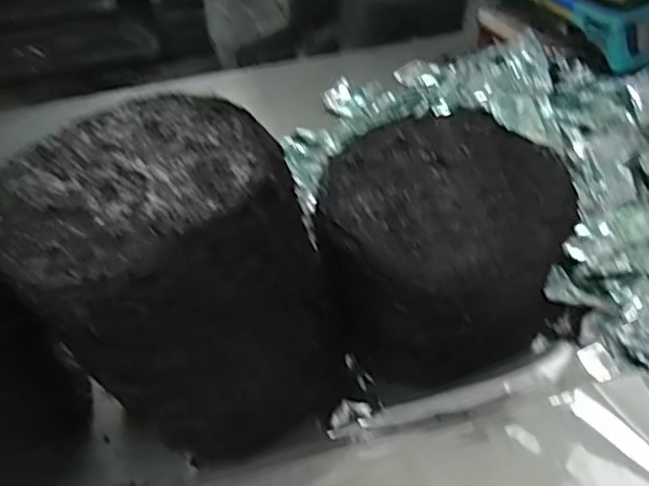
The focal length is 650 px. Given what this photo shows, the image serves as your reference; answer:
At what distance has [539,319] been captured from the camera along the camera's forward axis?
23.95 inches

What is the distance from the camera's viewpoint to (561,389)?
54.1cm

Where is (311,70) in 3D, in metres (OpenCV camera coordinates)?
(-0.021, -0.266, 1.010)

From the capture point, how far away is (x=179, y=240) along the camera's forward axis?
39.1cm

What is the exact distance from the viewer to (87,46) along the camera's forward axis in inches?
101.05

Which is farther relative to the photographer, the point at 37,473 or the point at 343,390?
the point at 343,390

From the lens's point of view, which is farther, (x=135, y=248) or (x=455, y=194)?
(x=455, y=194)

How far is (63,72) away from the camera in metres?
2.598

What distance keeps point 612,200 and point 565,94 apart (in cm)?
15.1

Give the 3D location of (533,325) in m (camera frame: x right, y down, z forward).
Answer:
(0.195, 0.077, 0.606)

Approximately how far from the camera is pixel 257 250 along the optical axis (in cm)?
42.4

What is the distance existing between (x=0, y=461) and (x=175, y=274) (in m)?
0.244

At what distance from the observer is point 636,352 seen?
583mm

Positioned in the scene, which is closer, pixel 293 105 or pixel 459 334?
pixel 459 334

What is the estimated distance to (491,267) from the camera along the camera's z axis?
1.610ft

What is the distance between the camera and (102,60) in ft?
8.534

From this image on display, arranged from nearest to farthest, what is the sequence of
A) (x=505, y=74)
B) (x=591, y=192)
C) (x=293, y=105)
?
1. (x=591, y=192)
2. (x=505, y=74)
3. (x=293, y=105)

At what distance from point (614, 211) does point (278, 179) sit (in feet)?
1.370

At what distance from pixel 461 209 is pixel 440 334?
4.09 inches

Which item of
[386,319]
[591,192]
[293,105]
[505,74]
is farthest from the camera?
[293,105]

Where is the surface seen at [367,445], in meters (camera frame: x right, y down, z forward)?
(0.035, 0.162, 0.523)

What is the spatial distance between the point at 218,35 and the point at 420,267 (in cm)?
166.9

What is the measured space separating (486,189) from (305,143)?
0.349 metres
